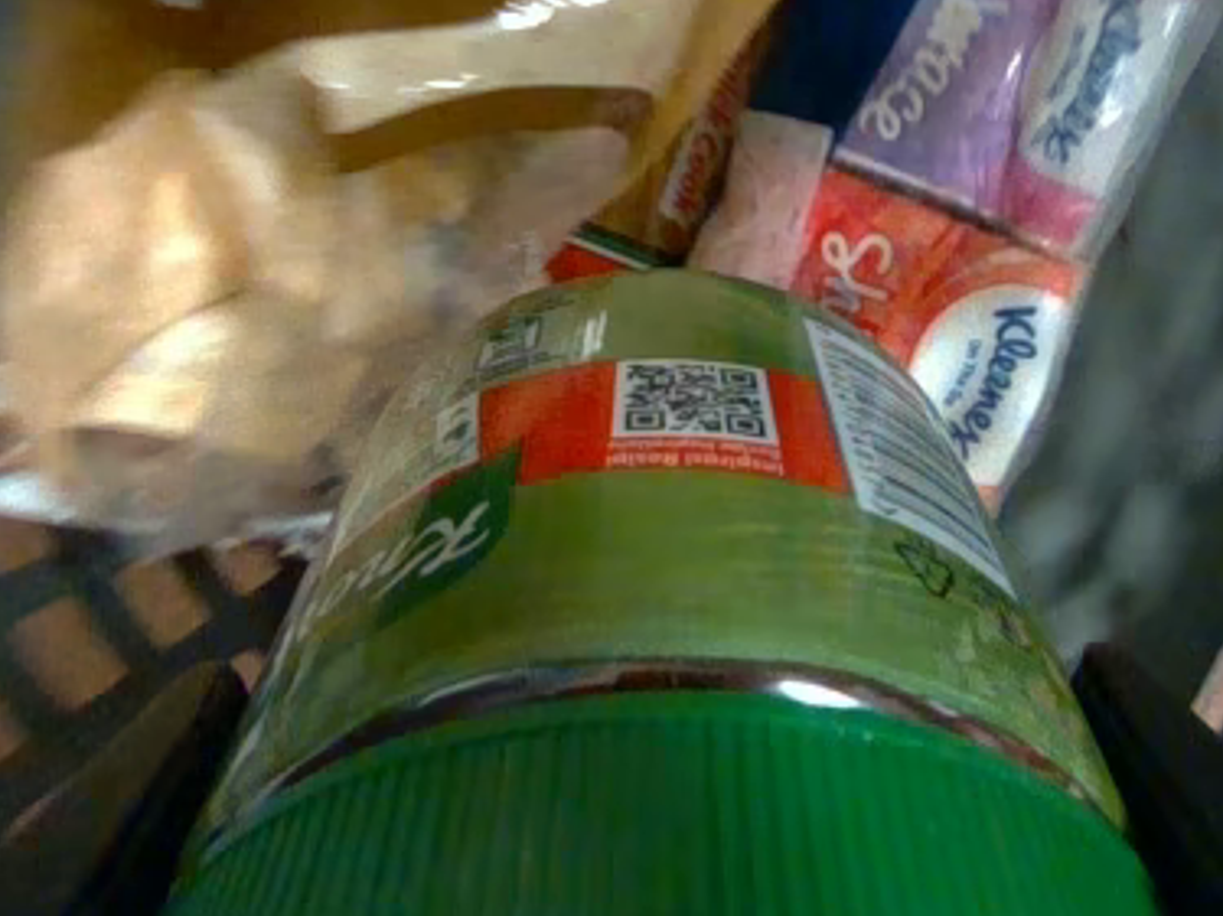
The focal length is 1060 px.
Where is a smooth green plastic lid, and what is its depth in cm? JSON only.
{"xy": [634, 810], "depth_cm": 5.6}
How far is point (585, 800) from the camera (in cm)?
5.6
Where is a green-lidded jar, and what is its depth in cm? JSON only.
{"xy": [663, 699], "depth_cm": 6.0}
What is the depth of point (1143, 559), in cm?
24.4
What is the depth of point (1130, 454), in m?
0.241
